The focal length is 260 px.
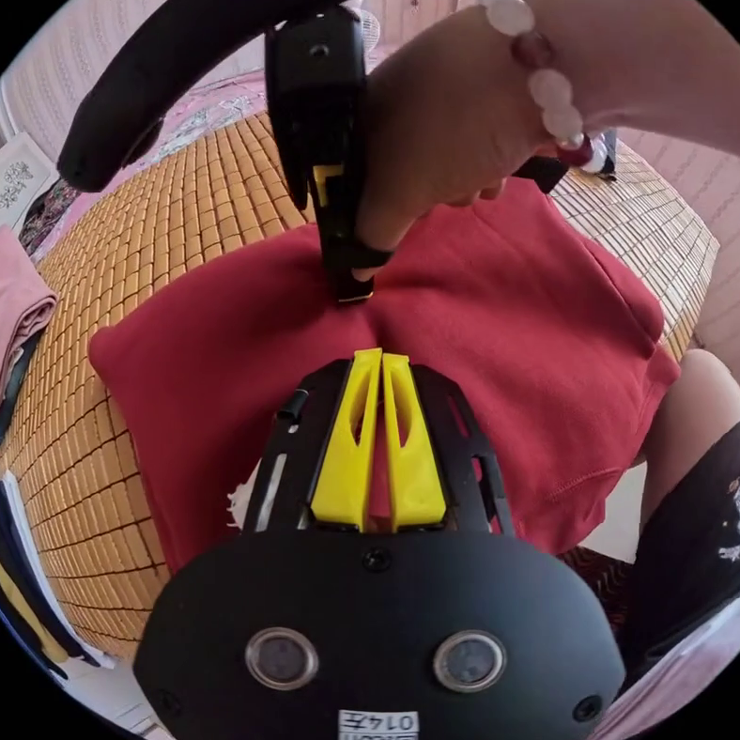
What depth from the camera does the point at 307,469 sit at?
0.238ft

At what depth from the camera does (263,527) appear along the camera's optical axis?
60 millimetres

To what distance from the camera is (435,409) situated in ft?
0.299

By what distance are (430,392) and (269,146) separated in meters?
0.459

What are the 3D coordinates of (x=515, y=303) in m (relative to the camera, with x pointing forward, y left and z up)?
(0.174, -0.108, 0.048)

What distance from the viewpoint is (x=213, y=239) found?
0.246m

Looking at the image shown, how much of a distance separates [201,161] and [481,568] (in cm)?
58.4

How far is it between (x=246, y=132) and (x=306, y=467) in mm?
579

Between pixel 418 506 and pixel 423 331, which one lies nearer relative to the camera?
pixel 418 506

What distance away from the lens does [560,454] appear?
5.62 inches

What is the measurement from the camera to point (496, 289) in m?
0.177

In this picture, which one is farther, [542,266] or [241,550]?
[542,266]

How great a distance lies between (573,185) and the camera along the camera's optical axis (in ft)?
0.880

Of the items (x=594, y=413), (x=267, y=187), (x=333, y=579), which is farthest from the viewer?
(x=267, y=187)

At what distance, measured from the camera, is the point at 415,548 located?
5.0cm

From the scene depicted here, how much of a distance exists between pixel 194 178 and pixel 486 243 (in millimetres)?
442

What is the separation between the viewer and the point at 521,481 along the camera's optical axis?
0.459 feet

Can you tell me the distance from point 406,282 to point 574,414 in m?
0.151

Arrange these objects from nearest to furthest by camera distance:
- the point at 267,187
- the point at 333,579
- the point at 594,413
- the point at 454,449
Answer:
the point at 333,579 < the point at 454,449 < the point at 594,413 < the point at 267,187

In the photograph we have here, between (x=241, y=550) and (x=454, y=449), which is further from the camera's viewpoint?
(x=454, y=449)

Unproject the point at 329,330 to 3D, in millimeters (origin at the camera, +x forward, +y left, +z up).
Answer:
(167, 26, 25)

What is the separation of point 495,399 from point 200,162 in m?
0.554

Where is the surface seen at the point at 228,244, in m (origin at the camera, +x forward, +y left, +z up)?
(0.242, 0.154, 0.131)
